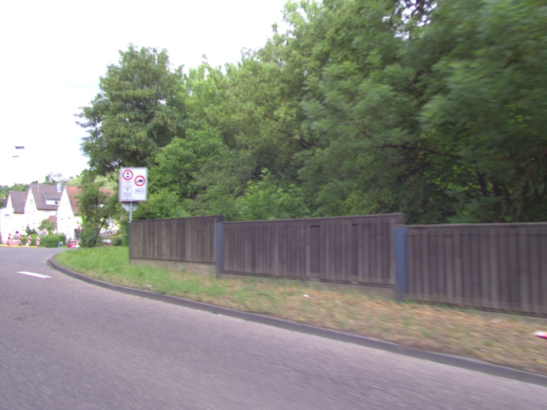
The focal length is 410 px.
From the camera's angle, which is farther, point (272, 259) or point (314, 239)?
point (272, 259)

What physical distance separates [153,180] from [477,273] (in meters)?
24.5

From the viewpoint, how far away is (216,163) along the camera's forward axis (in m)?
27.2

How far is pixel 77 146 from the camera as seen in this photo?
3001 centimetres

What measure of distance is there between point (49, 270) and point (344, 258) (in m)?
8.84

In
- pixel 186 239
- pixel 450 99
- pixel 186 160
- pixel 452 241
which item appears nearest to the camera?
pixel 452 241

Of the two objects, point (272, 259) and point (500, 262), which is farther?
point (272, 259)

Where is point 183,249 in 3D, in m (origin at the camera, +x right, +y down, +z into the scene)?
(-1.99, 0.96, 9.23)

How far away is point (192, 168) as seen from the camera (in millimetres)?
27658

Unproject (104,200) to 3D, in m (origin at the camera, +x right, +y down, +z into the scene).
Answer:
(-18.74, -0.53, 45.99)

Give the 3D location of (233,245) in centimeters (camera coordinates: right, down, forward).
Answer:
(-76, 75, 792)

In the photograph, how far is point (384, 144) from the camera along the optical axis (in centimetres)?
1043

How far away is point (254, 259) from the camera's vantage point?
748 centimetres

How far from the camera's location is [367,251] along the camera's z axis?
19.2 ft

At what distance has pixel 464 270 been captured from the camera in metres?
4.94

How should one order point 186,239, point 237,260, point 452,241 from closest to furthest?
1. point 452,241
2. point 237,260
3. point 186,239

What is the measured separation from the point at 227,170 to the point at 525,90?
23.9 meters

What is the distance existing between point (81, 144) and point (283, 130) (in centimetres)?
1672

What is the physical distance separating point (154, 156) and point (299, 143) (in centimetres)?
1084

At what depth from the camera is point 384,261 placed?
5670 mm

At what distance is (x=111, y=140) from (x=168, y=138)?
3967mm

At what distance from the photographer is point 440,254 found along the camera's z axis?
16.8ft

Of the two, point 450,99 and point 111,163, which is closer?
point 450,99
